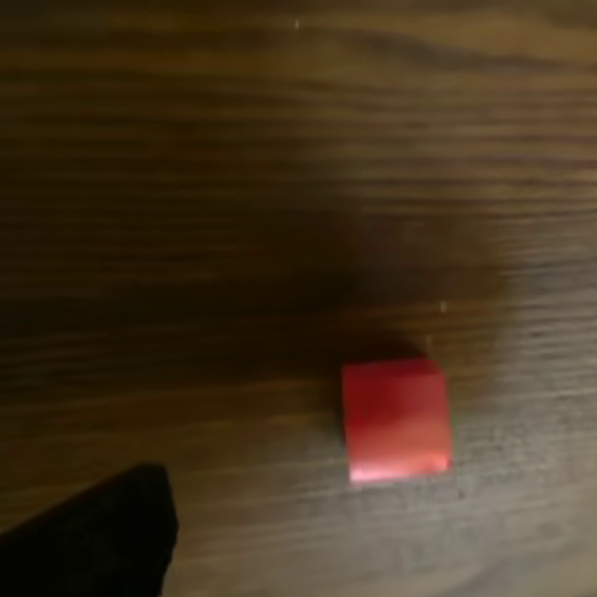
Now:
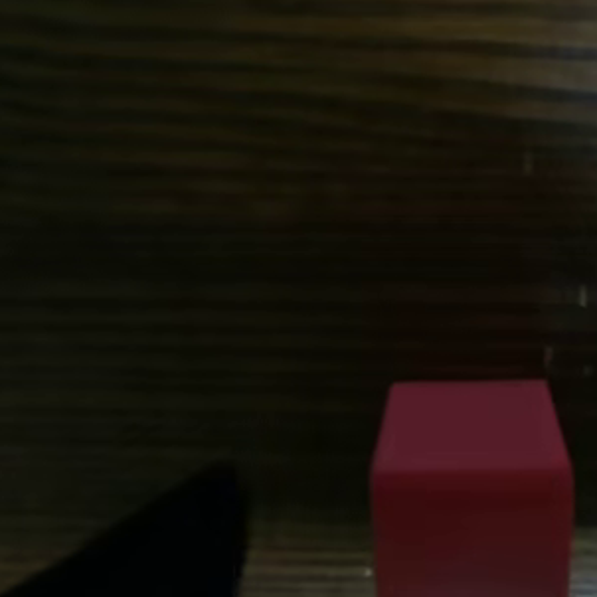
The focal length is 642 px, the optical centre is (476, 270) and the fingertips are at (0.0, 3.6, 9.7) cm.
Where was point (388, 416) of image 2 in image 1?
[346, 369]
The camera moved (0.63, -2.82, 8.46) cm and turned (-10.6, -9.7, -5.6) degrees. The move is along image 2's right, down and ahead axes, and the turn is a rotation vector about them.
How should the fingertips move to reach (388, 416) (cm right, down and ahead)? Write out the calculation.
Same point in image 1: (346, 369)
Lens distortion: small
Corrected for the turn = (346, 369) rotated by (10.6, 9.7, 5.6) degrees = (454, 241)
Shift in y = 241 - 416 = -175 px
Pixels from centre = 241 - 270 = -29 px
Depth = (focal length * move down - pixels from centre * move ahead) / shift = (642 * (-2.82) - (-29) * 8.46) / (-175) = (-1810.44 - (-245.34)) / (-175) = -1565.1 / (-175) = 8.9 cm
Right of the camera = (x - centre x) * depth / focal length = (388 - 476) * 8.9 / 642 = -1.2 cm
Down from the camera = (y - centre y) * depth / focal length = (416 - 270) * 8.9 / 642 = 2.0 cm
From the fingertips = (right, down, depth) - fingertips = (-1.2, 2.0, 8.9) - (0.0, 3.6, 9.7) = (-1.2, -1.6, -0.8) cm
Between the fingers? maybe
